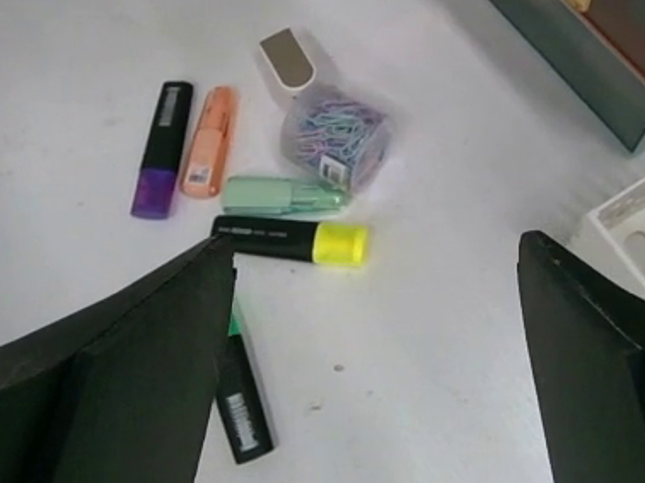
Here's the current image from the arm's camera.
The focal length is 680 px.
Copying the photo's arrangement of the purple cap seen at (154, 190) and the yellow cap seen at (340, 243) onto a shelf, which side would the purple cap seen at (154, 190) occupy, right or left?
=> Left.
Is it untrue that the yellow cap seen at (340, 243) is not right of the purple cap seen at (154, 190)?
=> Yes.
